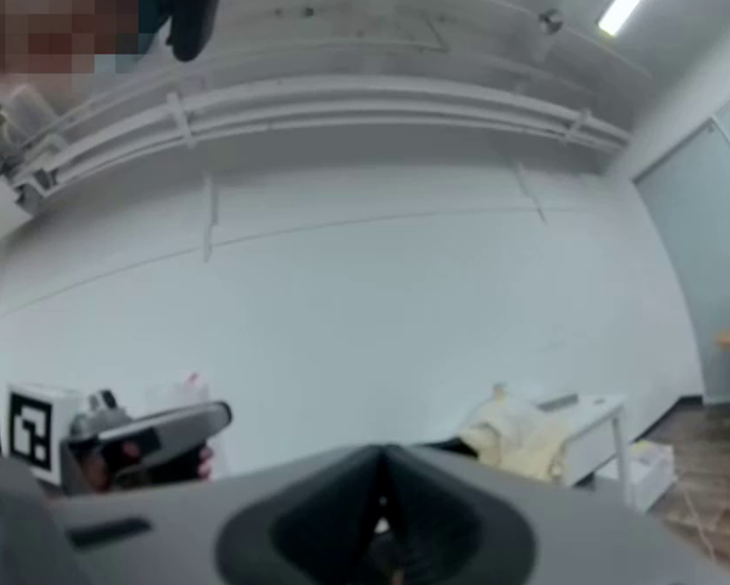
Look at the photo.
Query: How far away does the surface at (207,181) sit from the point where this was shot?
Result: Close to 1.70 m.
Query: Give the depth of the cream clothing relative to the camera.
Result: Roughly 0.39 m.
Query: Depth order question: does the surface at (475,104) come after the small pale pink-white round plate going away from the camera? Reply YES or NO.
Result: I can't see the small pale pink-white round plate here.
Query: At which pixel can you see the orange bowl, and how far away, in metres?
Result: I don't see the orange bowl anywhere in the frame.
